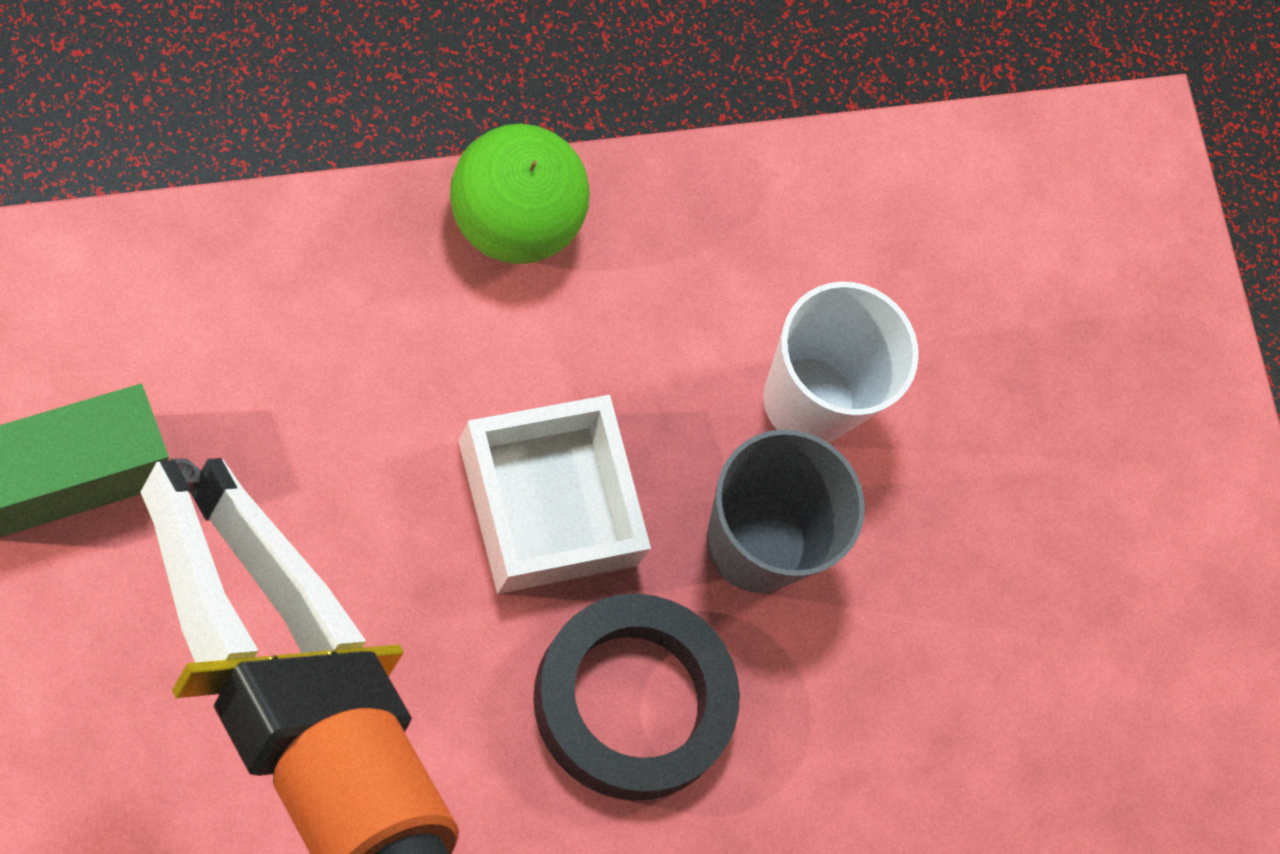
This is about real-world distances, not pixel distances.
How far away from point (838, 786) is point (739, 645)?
98 millimetres

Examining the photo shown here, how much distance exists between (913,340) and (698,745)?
261 millimetres

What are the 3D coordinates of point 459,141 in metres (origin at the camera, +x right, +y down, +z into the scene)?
(-0.147, -0.232, 2.888)

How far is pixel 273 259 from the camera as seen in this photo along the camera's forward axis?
2.06 meters

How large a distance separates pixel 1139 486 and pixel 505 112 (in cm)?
92.2

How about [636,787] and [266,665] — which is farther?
[636,787]

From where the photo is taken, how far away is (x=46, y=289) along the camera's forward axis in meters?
2.03

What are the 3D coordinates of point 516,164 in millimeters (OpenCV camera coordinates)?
(-71, -150, 2032)

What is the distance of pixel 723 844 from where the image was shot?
2.01m

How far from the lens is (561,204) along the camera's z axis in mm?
2036

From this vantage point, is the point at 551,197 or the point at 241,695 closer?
the point at 241,695

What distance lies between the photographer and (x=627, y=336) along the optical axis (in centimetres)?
209.3

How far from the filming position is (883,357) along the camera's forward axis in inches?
81.22

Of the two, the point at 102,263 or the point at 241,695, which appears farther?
the point at 102,263

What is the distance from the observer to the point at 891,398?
2015 mm

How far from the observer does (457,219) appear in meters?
2.06

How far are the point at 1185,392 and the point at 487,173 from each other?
45.4cm
